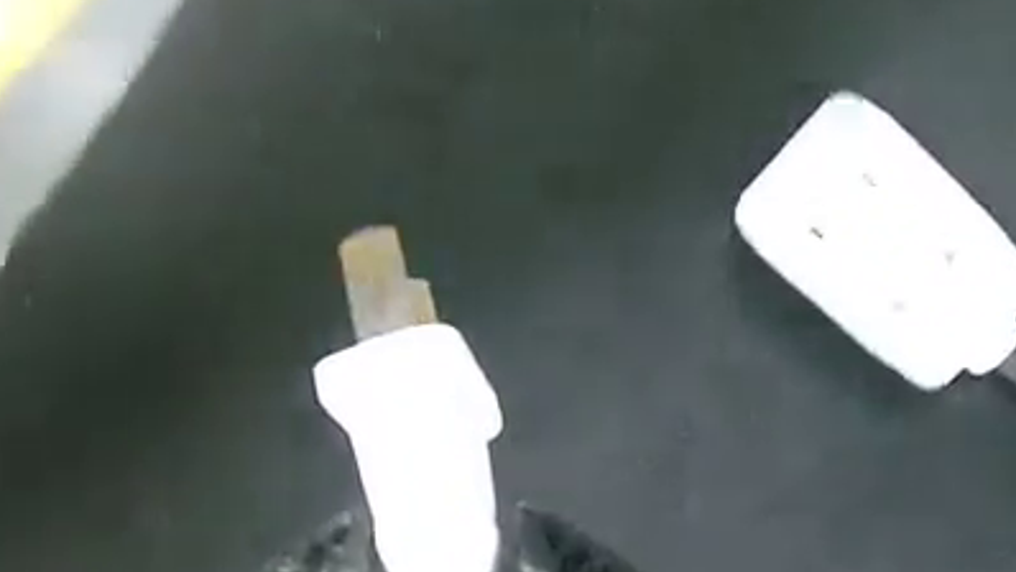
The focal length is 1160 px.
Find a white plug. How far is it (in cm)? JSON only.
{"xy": [851, 215], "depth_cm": 19.9}
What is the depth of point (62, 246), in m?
0.221
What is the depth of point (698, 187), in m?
0.216
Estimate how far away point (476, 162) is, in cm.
21.5
